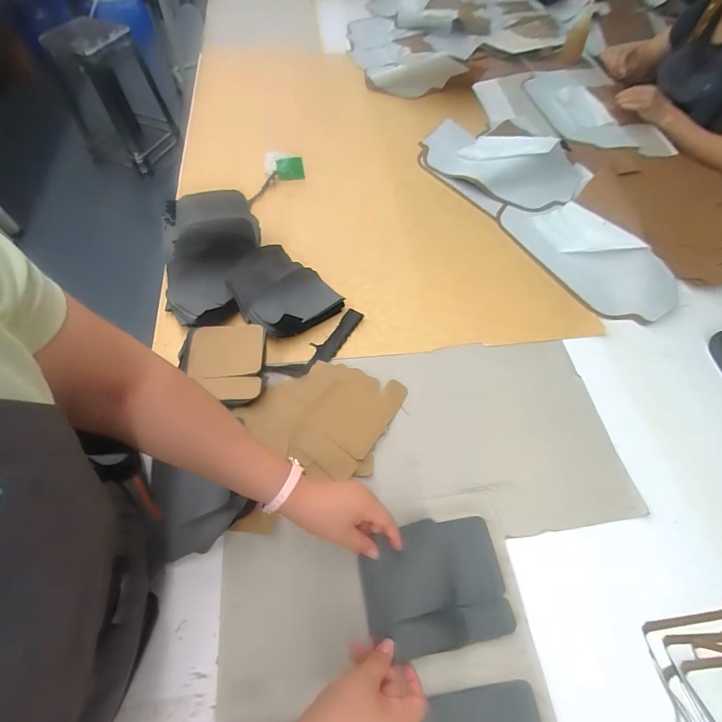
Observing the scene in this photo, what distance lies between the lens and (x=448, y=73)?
0.999 meters

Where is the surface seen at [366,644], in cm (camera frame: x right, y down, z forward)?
(0.6, 31.1, 40.7)

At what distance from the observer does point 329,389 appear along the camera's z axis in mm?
572

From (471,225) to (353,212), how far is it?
0.264 metres

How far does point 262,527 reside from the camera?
1.552 ft

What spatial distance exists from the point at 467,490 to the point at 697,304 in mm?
597

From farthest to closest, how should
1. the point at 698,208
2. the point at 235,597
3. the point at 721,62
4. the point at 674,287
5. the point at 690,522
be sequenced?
the point at 721,62 > the point at 698,208 > the point at 674,287 > the point at 690,522 > the point at 235,597

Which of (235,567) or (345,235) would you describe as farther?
(345,235)

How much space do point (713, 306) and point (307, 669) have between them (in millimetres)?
905

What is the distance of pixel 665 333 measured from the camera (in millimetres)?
676

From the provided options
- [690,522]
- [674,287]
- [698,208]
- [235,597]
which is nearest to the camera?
[235,597]

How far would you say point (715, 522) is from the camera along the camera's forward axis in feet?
1.750

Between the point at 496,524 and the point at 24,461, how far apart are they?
1.656 feet

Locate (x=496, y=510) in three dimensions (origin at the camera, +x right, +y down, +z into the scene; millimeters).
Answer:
(188, 207, 516)

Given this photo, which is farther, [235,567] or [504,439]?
[504,439]

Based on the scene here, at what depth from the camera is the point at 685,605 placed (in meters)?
0.473

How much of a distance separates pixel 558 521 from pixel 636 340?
0.377 metres

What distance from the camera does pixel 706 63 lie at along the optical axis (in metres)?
1.039

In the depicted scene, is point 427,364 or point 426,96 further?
point 426,96

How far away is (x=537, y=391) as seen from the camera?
0.616 m

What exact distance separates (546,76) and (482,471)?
1.302 metres

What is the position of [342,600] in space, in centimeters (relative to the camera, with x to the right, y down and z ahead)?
(-2.2, 28.0, 43.4)

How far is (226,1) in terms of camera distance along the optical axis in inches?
58.00
